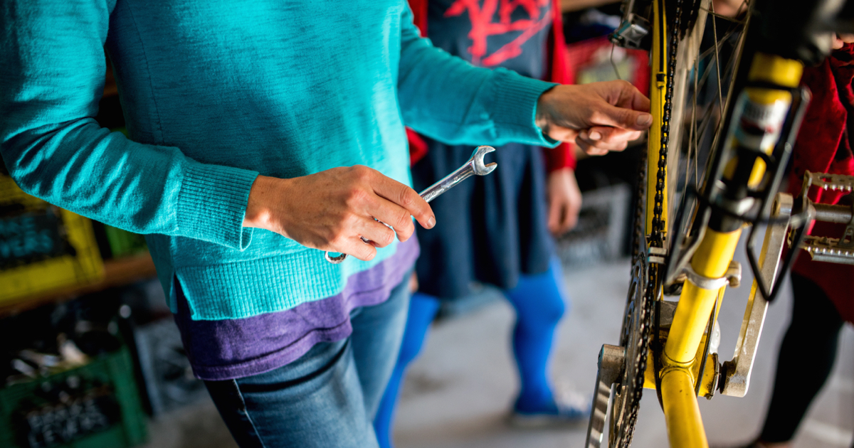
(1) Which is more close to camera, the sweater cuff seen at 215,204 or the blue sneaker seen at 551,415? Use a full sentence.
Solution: Weighing the sweater cuff seen at 215,204 against the blue sneaker seen at 551,415 for camera distance, the nearer is the sweater cuff.
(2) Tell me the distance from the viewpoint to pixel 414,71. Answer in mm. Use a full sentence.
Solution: Pixel 414,71 lies at roughly 837mm from the camera.
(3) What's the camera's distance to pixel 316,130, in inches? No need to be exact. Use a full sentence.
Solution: Pixel 316,130 sits 28in from the camera.
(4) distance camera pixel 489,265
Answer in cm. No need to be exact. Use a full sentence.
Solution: The depth of pixel 489,265 is 135cm.
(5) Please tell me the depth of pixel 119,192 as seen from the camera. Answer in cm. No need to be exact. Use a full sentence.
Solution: Looking through the camera, pixel 119,192 is about 60cm away.
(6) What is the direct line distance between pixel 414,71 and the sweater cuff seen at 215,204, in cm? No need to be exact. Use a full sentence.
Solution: The real-world distance between pixel 414,71 and the sweater cuff seen at 215,204 is approximately 34cm.
